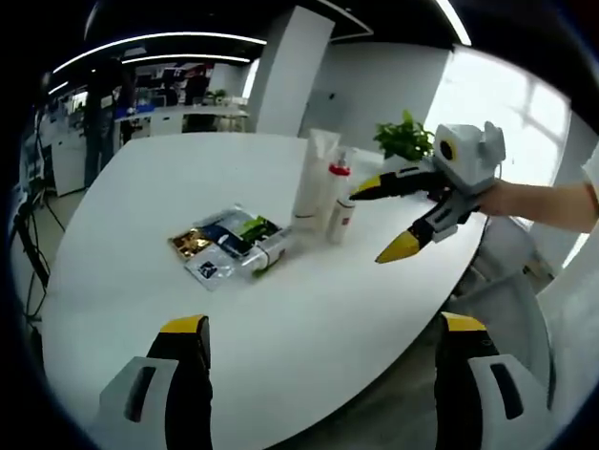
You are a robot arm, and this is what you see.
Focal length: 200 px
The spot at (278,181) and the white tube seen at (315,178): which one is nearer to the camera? the white tube seen at (315,178)
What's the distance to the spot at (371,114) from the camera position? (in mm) 2388 mm
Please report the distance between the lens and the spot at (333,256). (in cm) 34.4 cm
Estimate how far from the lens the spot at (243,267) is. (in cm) 25.9 cm
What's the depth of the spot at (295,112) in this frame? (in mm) 2641 mm
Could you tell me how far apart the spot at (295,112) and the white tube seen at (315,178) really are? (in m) 2.800 m
